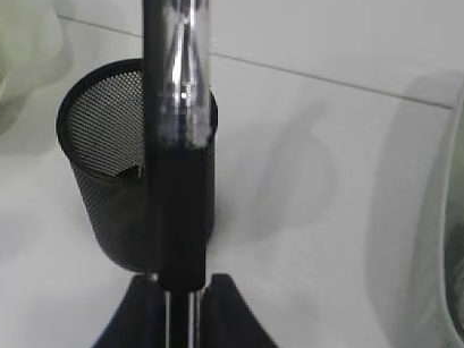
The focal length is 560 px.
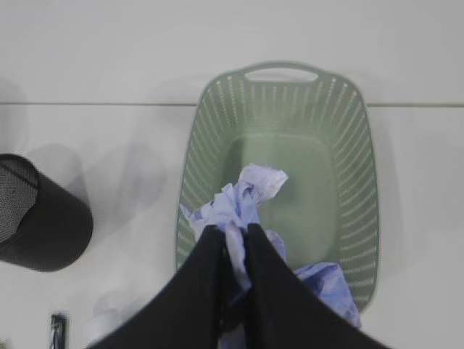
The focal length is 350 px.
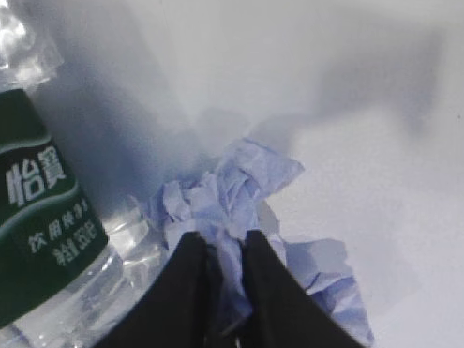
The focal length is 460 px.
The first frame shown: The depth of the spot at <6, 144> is 40 cm.
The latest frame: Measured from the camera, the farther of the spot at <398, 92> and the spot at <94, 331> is the spot at <398, 92>.
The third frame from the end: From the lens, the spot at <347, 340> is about 32 cm away.
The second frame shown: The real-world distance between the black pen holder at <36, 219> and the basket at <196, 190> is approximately 13 cm.
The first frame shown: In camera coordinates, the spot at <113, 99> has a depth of 31 cm.
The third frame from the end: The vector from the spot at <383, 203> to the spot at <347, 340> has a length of 10 cm.
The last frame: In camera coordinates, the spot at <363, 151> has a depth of 16 cm.
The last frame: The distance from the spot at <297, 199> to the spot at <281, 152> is 2 cm.
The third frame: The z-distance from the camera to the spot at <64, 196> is 13 cm.
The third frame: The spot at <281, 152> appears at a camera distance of 16 cm.
